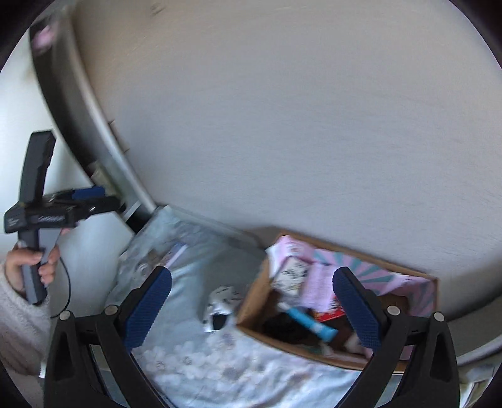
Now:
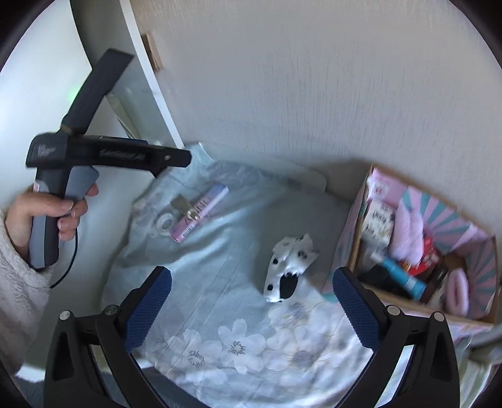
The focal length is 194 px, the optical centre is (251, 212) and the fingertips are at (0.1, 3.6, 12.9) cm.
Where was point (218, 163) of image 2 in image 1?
[181, 223]
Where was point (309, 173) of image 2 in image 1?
[244, 235]
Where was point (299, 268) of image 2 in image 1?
[225, 310]
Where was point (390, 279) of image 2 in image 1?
[296, 323]
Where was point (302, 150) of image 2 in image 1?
[234, 219]
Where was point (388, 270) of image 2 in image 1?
[292, 316]
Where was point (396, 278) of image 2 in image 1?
[302, 323]
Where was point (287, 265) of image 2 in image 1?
[216, 307]
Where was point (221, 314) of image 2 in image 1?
[177, 337]
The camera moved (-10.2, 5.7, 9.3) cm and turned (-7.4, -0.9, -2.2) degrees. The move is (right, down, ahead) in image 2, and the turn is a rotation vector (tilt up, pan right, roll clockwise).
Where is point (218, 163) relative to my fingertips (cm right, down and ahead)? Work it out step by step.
Match in image 1: (181, 223)
Lens distortion: too large to triangulate
Depth ≈ 35.7 cm
Right of the camera ≈ -6.4 cm
Down from the camera ≈ -9.2 cm
From the fingertips = (right, down, depth) - fingertips = (-6.4, -9.2, 35.7) - (0.1, 3.6, 12.9) = (-6.5, -12.8, 22.8) cm
Would the fingertips close on that exact spot? no
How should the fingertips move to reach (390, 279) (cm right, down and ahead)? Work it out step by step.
Match in image 1: (296, 323)
Lens distortion: too large to triangulate
Depth ≈ 17.9 cm
Right of the camera ≈ 16.8 cm
Down from the camera ≈ 8.2 cm
From the fingertips = (right, down, depth) - fingertips = (16.8, 8.2, 17.9) - (0.1, 3.6, 12.9) = (16.7, 4.6, 5.0) cm
Would the fingertips close on that exact spot? no
